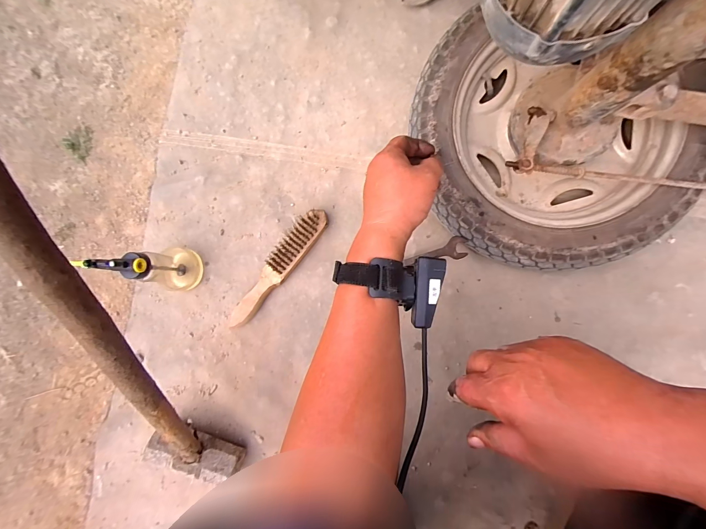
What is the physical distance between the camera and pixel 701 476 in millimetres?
152

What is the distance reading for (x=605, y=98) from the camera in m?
0.353

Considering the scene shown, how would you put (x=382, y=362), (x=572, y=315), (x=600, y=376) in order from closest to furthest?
(x=600, y=376), (x=382, y=362), (x=572, y=315)

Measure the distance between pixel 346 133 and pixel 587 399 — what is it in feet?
1.689

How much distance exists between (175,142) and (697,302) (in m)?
0.936

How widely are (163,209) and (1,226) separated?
0.445 metres

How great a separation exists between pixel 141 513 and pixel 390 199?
720mm

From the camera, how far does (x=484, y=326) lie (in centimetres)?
53.6

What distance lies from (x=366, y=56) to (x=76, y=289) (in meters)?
0.573

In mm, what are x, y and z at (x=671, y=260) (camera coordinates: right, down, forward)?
(516, -6, 505)

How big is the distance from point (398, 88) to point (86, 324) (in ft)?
1.842

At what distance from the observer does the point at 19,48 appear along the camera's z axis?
61.1cm

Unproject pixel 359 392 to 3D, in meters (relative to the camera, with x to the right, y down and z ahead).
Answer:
(0.005, 0.100, 0.244)

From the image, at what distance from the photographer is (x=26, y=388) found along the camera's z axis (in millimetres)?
612

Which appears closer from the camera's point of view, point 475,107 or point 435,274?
point 435,274

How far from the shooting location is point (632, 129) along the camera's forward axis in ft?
1.575

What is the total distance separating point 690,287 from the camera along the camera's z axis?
50.0 cm

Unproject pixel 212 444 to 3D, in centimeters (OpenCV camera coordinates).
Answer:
(-23.1, 29.5, 51.0)

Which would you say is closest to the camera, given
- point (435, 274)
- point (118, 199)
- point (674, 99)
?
point (435, 274)

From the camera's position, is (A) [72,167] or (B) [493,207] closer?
(B) [493,207]

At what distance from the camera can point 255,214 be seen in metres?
0.572

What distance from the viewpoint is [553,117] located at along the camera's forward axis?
43.1cm
